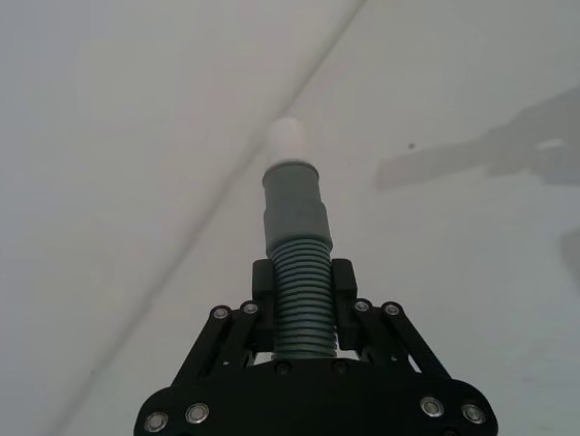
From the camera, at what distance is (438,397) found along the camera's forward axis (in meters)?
0.097

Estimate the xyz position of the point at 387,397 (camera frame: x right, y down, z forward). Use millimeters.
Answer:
(23, 43, 97)

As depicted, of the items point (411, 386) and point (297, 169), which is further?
point (297, 169)

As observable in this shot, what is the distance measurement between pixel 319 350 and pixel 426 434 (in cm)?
4.5

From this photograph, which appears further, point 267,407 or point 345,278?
point 345,278

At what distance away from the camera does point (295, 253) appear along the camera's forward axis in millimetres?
141

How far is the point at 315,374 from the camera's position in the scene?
102mm

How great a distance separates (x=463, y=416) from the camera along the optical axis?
9.3cm

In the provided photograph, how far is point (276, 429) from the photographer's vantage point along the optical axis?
84 millimetres

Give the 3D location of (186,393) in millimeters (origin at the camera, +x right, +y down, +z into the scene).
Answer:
(-24, 41, 95)

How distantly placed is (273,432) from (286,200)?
3.27 inches

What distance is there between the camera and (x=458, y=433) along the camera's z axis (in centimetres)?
8.9

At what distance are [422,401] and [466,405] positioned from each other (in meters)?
0.010

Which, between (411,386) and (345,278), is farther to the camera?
(345,278)

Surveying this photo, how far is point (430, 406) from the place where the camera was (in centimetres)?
9.6

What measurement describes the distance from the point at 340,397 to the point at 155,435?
42mm

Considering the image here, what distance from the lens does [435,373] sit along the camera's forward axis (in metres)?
0.110

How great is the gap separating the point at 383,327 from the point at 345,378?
2.7cm

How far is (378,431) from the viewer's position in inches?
3.48

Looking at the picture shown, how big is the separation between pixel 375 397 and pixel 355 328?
3.2cm

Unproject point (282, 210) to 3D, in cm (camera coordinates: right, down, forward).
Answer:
(-0.3, -0.3, 14.7)
